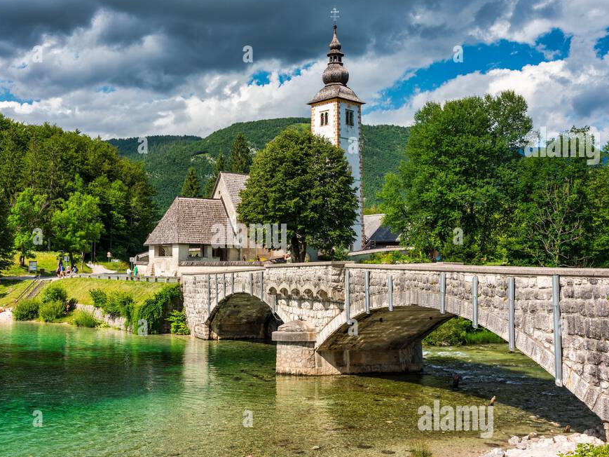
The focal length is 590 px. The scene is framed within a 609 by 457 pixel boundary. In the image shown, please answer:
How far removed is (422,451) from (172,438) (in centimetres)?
709

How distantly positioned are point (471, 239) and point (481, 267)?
32545 millimetres

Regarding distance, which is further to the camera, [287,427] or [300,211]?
[300,211]

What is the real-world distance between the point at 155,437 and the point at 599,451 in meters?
11.7

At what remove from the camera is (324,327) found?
1042 inches

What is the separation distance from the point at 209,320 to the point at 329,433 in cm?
2375

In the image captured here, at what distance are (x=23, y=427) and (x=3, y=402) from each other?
13.7 ft

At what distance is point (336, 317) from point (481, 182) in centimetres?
2682

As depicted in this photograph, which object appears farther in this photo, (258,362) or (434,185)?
(434,185)

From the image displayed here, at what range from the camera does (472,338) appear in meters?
40.2

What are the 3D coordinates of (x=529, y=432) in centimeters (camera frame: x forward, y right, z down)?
(1762, 652, 597)

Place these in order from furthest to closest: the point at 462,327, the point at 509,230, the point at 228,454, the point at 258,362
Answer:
the point at 509,230
the point at 462,327
the point at 258,362
the point at 228,454

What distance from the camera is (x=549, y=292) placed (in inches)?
574

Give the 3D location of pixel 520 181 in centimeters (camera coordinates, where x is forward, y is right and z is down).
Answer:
(4608, 1588, -337)

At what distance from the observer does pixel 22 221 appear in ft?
231

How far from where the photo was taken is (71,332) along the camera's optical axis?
44.4 meters

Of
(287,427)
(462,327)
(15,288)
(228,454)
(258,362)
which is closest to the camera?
(228,454)

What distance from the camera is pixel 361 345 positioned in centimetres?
2776

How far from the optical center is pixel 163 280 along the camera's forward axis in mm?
46780

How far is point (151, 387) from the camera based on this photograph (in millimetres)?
24395

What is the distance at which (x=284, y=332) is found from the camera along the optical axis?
2725cm

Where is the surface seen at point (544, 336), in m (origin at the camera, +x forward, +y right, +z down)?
(14.55, 5.66, 2.57)

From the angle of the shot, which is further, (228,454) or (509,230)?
(509,230)
